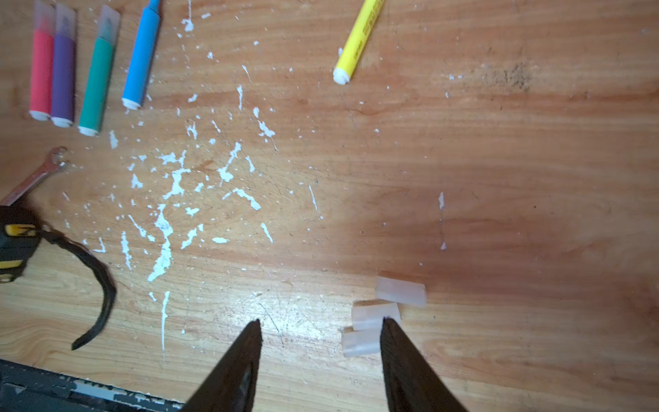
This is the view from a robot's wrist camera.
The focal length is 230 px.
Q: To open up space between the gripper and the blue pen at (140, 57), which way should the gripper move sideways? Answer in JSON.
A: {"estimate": "right"}
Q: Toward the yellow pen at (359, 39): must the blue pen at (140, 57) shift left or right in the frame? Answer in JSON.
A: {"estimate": "right"}
